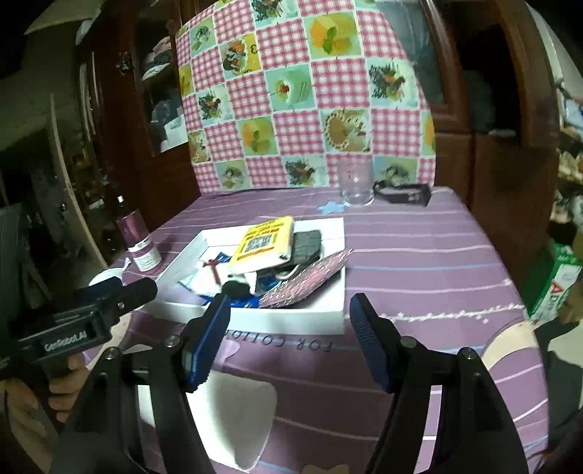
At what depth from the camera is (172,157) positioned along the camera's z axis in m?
0.771

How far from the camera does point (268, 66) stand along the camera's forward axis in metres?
0.426

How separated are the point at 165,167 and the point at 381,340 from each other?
0.988 m

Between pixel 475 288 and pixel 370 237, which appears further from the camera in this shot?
pixel 370 237

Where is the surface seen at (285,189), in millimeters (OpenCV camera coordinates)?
(-9, -154, 663)

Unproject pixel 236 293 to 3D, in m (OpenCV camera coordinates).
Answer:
(-0.058, 0.059, 0.241)

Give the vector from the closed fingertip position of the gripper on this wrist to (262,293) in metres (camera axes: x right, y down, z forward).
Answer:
(-0.032, 0.024, 0.120)

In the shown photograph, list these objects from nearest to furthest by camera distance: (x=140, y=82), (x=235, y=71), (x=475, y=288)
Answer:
(x=475, y=288) < (x=235, y=71) < (x=140, y=82)

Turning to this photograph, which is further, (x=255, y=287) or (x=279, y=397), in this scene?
(x=255, y=287)

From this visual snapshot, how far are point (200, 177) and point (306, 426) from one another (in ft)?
2.587

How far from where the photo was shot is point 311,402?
0.153 meters

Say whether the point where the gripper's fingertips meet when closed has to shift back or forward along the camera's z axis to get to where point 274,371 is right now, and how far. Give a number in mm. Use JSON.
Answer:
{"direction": "forward", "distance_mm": 58}

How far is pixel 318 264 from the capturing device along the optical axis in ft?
0.725

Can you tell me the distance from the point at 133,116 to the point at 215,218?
0.725 metres

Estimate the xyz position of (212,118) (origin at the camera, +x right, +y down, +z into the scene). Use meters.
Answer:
(-0.233, -0.371, 0.583)

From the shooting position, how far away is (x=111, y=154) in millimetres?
900

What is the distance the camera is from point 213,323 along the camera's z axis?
8.9cm

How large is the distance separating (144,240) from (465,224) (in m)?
0.610

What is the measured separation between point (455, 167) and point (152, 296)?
66.9cm

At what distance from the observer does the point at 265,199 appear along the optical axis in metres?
0.621

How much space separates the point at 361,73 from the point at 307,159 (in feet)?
0.904

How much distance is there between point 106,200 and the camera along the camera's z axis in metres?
1.182

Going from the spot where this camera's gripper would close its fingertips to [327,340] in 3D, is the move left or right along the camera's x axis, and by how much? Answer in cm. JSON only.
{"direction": "right", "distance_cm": 3.7}

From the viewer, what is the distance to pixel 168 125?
0.742 m

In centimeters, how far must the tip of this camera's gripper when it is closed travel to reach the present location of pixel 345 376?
10.5

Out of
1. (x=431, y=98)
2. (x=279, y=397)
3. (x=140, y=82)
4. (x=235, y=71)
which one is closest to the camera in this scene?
(x=279, y=397)
